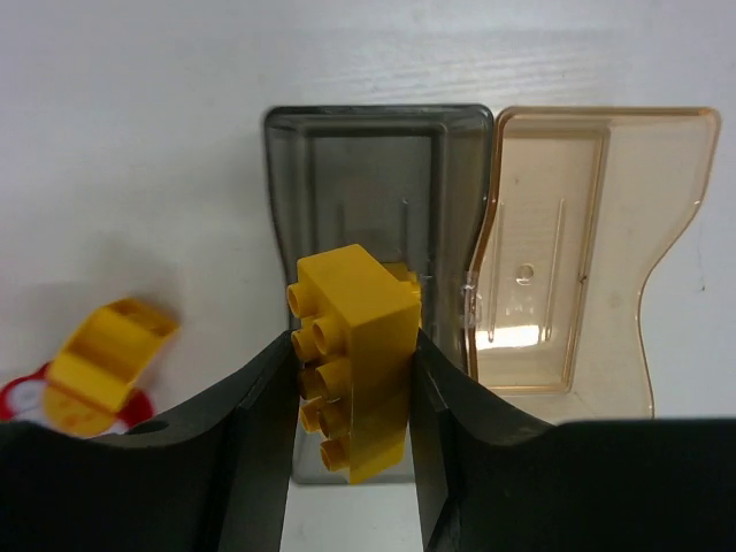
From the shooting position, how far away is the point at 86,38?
202 mm

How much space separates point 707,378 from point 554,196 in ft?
0.49

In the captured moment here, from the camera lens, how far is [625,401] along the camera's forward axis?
269 millimetres

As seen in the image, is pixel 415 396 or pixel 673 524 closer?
pixel 673 524

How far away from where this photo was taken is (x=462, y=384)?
0.312 feet

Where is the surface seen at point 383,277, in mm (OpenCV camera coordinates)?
(4, 0, 123)

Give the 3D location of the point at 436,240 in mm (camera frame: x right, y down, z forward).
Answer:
(34, -20, 236)

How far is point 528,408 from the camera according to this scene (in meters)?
0.27

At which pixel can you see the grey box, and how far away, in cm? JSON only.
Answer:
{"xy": [357, 161], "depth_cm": 22.2}

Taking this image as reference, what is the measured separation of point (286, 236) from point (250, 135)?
52mm

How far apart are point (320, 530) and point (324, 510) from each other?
0.02m

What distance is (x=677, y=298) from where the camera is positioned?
0.25 meters

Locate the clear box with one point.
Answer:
[564,231]

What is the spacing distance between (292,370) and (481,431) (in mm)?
69

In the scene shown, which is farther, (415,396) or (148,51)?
(148,51)

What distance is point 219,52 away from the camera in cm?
20.6

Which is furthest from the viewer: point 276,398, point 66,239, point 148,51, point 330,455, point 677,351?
point 677,351

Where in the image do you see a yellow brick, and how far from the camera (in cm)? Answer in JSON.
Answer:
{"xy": [351, 358], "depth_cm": 11.3}

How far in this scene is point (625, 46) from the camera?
8.27 inches

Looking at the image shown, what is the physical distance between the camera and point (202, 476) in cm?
6.0
